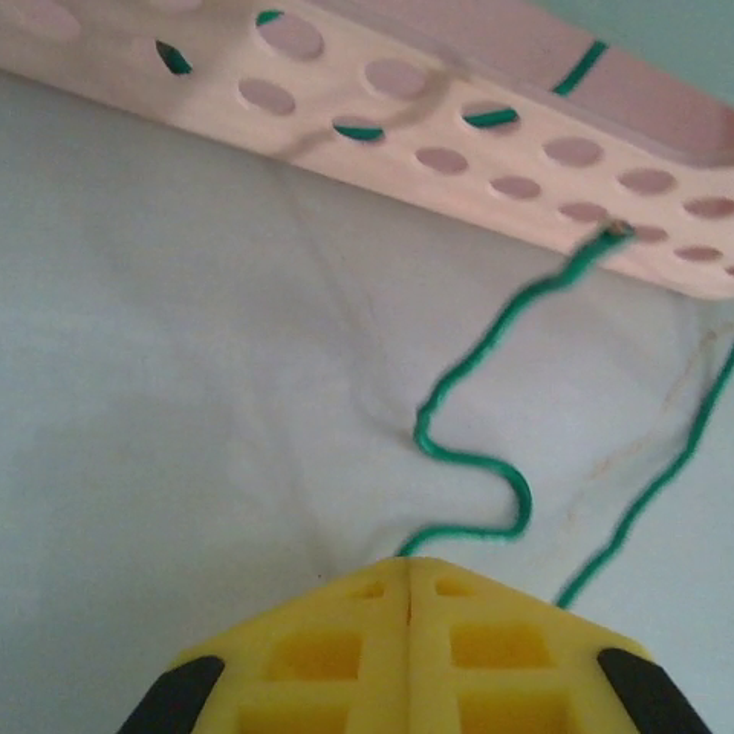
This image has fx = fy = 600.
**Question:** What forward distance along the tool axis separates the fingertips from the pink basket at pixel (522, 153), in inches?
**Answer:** Around 1.0 in forward.

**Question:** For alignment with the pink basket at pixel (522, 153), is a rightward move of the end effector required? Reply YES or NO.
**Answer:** YES

